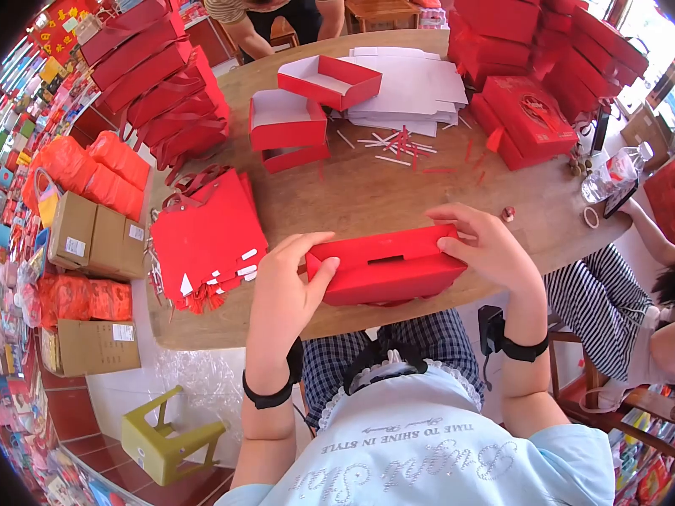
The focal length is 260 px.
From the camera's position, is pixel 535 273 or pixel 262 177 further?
pixel 262 177

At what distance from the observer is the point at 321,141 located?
0.419 metres

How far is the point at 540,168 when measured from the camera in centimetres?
41.3

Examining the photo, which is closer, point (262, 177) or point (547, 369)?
point (547, 369)

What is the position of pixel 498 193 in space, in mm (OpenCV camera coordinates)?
(308, -116, 419)

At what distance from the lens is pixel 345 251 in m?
0.284

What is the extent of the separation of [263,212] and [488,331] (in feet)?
1.366

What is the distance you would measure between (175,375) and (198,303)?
1.084m

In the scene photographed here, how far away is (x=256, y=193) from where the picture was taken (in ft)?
1.564

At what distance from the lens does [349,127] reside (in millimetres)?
487

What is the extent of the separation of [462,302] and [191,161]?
63.2 centimetres

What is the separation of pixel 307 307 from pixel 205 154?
1.540 ft

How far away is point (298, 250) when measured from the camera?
9.89 inches

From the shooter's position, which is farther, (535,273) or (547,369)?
(547,369)

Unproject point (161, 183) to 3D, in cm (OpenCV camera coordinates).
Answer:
(-45.5, -18.1, 53.9)

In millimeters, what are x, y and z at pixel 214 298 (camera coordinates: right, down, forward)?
(-228, 83, 437)

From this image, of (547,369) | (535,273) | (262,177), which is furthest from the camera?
(262,177)

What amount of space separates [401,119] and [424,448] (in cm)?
53.6

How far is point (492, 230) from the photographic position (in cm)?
22.2

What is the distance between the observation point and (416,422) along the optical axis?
20.7cm

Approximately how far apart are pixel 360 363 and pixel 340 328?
0.654ft

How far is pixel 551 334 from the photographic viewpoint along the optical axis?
81.0 cm

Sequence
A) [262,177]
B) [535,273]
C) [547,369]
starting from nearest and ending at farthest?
[535,273], [547,369], [262,177]
